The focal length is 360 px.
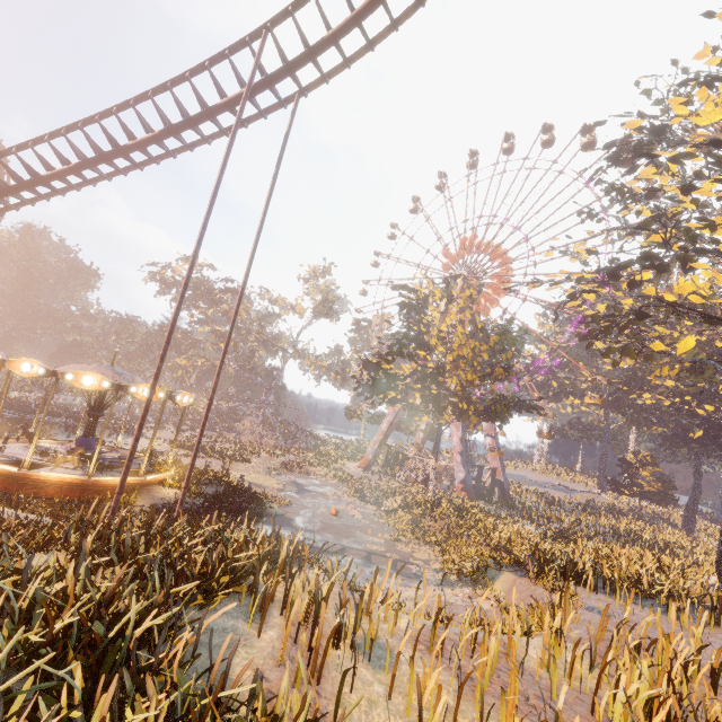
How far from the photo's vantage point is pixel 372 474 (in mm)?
42781

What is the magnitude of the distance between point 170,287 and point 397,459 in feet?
146

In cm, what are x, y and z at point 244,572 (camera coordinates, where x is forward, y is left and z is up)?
(877, 284, -514)

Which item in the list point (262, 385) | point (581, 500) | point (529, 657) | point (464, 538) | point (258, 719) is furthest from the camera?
point (262, 385)

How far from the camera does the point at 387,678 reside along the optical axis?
20.2 feet

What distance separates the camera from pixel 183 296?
10133mm

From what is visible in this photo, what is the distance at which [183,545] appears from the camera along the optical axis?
26.3 feet

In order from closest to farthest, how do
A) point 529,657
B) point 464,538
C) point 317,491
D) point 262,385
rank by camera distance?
point 529,657 → point 464,538 → point 317,491 → point 262,385

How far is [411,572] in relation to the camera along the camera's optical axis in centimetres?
1609

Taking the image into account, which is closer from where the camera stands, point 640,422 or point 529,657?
point 529,657

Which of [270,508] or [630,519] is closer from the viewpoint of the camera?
[270,508]

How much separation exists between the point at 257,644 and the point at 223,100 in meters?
16.2

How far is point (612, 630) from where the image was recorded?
990 cm

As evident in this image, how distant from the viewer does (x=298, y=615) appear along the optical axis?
24.6 ft

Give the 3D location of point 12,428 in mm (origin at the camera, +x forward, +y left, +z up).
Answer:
(24922, 24026, -4634)

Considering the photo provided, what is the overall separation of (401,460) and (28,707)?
163 ft

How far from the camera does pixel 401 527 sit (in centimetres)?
2231

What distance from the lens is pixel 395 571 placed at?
15828 mm

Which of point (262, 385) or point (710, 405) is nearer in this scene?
point (710, 405)

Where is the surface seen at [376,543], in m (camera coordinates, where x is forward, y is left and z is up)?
(19.20, -0.81, -9.69)

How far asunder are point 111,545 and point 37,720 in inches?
152

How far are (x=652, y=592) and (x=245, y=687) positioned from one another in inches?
677

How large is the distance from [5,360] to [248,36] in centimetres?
1440
